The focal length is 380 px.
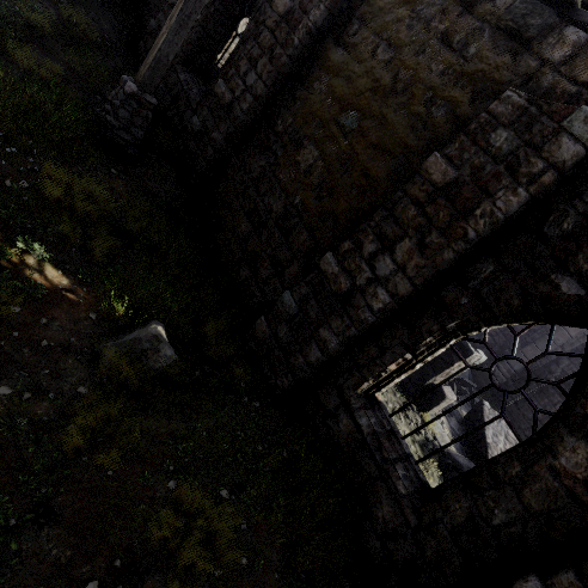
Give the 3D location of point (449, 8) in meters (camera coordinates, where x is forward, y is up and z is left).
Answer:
(5.96, 4.17, -2.32)

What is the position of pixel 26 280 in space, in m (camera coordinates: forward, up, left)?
(4.89, 0.14, 3.30)

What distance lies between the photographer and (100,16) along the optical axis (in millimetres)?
11057

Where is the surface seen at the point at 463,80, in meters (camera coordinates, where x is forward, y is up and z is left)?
(5.59, 2.97, -2.40)

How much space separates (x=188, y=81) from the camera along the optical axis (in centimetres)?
1047

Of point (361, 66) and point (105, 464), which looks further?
point (361, 66)

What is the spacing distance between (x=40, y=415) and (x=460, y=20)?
752cm

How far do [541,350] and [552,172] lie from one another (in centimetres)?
1420

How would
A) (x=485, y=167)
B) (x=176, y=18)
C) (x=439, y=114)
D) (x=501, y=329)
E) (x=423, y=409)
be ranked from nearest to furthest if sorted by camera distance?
(x=485, y=167) < (x=439, y=114) < (x=176, y=18) < (x=423, y=409) < (x=501, y=329)

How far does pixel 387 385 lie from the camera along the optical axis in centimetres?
557

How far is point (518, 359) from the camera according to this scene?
4624 mm

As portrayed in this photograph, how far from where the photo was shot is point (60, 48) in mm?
9238

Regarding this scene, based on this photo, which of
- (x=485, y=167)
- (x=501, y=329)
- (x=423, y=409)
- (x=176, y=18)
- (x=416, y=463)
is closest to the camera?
(x=485, y=167)

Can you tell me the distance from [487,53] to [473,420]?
1020 cm

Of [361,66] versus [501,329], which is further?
[501,329]

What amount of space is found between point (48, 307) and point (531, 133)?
6.27 metres

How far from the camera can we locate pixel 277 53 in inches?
308

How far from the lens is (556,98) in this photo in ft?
15.5

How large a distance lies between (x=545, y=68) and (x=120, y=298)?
6545mm

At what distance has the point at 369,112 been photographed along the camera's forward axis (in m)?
6.50

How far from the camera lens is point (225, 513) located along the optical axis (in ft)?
13.7

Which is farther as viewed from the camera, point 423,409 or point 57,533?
point 423,409

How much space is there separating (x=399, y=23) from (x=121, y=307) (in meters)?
6.26
